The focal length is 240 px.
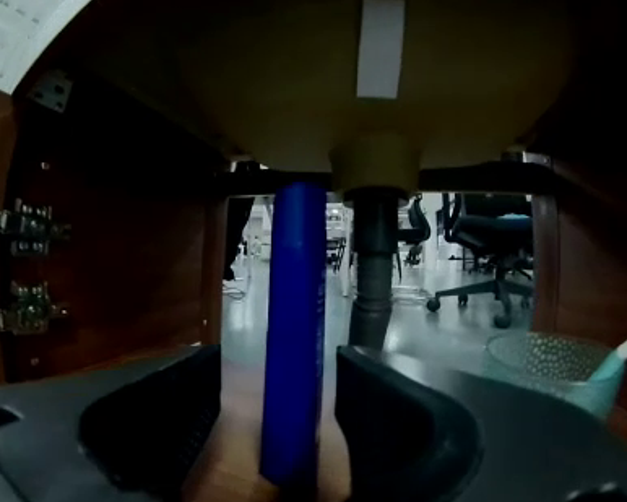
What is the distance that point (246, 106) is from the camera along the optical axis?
0.535ft

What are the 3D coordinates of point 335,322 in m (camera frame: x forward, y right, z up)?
(1.076, 0.099, -0.314)

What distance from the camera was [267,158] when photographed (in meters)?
0.236

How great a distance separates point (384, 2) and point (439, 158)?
5.16 inches

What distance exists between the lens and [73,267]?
18.9 cm

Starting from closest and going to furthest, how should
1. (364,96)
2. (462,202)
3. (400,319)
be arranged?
(364,96) < (400,319) < (462,202)

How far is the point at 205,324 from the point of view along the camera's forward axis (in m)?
0.428

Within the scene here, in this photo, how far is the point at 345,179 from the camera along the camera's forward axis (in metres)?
0.194

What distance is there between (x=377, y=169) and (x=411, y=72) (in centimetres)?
7.3

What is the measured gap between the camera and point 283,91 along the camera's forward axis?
0.146 metres

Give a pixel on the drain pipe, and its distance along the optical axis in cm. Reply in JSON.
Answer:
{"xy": [372, 260], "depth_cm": 20.2}

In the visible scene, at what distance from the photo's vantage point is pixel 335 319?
1117mm

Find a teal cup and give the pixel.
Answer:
[551,367]

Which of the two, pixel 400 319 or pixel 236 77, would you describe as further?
pixel 400 319

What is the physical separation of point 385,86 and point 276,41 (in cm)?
7.3

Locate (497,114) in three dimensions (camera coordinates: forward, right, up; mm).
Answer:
(139, 134, 91)

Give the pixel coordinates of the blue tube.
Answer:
(294, 317)

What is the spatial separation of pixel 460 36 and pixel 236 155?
428 mm

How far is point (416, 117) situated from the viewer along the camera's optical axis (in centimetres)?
14.6

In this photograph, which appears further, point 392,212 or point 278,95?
point 392,212
